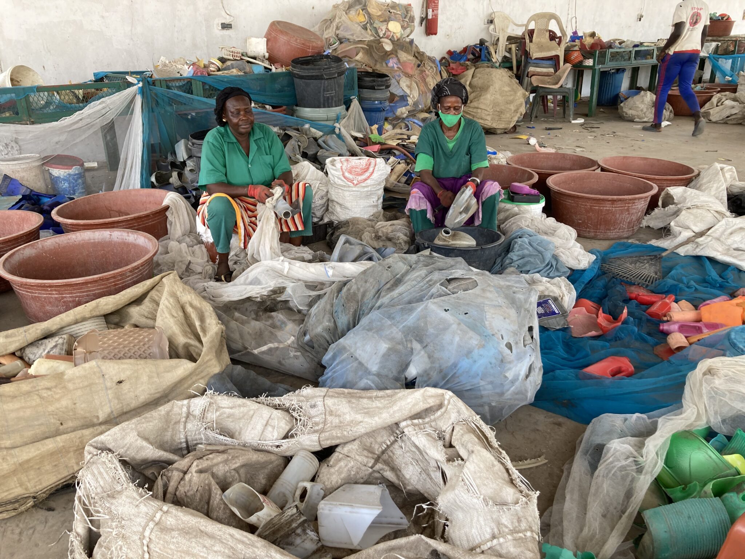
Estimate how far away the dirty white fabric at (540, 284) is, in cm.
287.9
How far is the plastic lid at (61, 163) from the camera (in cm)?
400.4
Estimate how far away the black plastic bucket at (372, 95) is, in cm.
631.2
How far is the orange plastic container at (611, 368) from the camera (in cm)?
237.3
